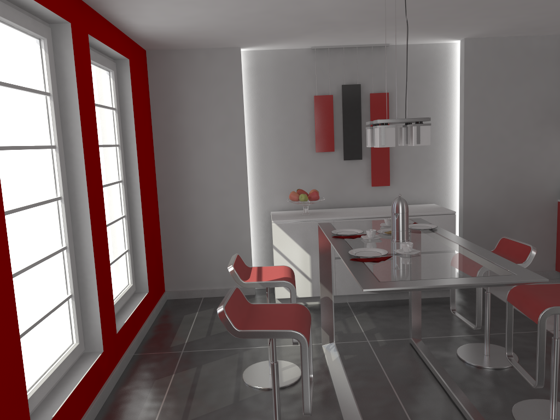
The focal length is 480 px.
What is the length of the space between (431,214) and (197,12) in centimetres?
282

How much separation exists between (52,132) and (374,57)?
3.48m

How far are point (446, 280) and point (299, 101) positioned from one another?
3.46m

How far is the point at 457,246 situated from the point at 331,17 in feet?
7.11

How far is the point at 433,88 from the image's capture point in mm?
5247

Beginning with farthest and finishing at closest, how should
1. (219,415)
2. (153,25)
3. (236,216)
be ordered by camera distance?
(236,216) > (153,25) > (219,415)

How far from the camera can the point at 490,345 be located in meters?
3.73

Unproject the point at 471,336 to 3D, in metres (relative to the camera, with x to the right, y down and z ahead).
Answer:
(1.55, 1.03, 3.93)

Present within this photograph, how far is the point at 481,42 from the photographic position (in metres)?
4.99

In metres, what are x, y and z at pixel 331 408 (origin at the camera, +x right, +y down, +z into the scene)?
(0.31, 1.22, 2.98)

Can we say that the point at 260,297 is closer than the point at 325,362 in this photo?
No

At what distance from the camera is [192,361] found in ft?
12.2

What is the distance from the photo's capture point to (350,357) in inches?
144

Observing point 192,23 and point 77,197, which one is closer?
point 77,197

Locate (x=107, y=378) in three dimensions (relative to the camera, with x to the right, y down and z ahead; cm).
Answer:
(-117, 114, 329)

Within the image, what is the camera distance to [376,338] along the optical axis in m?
3.98

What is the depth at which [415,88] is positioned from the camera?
17.2 ft

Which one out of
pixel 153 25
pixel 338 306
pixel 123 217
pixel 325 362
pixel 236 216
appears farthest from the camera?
pixel 236 216

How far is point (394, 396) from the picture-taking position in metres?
3.08

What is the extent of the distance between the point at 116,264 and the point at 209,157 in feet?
5.18

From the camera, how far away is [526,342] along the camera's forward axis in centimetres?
378

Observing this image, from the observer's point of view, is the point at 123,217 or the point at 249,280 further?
the point at 123,217

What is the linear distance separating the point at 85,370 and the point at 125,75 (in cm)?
252
